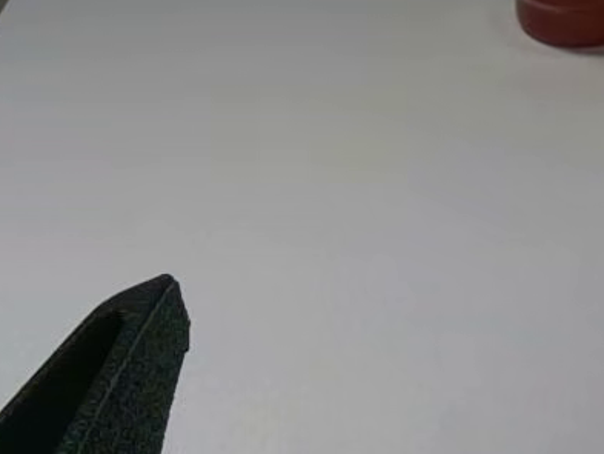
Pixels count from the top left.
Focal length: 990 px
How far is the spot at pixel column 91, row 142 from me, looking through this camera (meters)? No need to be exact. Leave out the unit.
0.52

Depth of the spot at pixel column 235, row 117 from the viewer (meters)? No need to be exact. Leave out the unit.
0.51

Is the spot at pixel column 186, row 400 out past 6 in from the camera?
Yep.

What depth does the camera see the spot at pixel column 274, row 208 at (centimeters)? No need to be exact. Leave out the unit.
45

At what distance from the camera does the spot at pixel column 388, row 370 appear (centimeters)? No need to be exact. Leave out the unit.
37

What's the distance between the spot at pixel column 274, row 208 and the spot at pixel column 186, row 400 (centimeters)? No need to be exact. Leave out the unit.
11

